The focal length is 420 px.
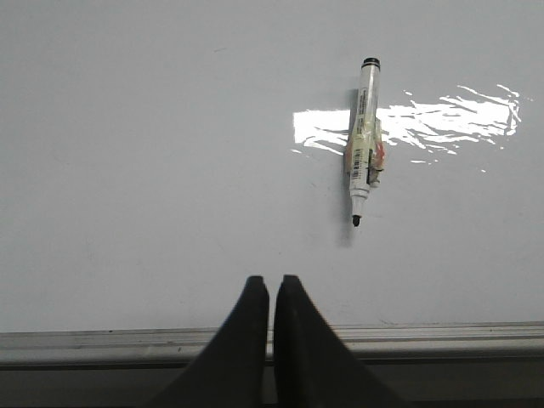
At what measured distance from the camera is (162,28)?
378mm

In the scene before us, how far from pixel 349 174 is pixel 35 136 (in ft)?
0.828

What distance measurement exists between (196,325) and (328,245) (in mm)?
109

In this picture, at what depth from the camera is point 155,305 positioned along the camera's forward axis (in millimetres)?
295

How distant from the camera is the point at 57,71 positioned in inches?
14.25

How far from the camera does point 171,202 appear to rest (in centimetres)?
32.1

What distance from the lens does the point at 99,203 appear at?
0.321 metres

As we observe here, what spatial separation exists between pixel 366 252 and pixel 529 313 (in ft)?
0.382

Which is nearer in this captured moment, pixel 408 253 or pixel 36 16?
pixel 408 253

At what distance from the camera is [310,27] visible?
14.85 inches

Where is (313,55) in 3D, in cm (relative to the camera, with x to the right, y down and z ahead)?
(3.6, -11.4, 36.7)

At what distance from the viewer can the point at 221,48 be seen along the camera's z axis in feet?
1.214

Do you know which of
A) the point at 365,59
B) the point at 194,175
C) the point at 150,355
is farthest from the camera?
the point at 365,59

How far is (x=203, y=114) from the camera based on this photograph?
0.348 m

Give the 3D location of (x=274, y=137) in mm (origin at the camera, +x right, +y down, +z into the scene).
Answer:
(1, -40, 340)

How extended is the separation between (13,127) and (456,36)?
38.3cm

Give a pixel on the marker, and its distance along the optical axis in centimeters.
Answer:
[363, 140], 30.8 centimeters

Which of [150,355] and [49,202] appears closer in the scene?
[150,355]
